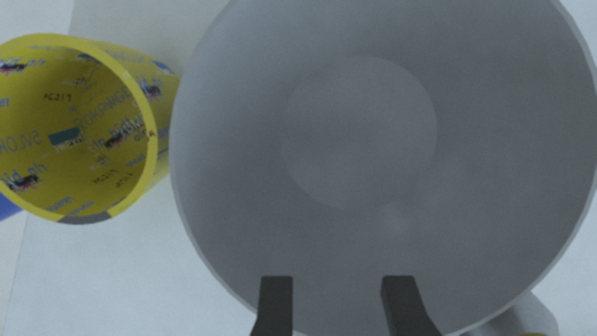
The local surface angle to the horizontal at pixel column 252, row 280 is 82°.
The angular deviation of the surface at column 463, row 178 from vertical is 40°.
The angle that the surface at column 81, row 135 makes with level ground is 80°.
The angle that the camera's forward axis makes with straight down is 15°.
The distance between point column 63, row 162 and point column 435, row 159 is 20 cm.
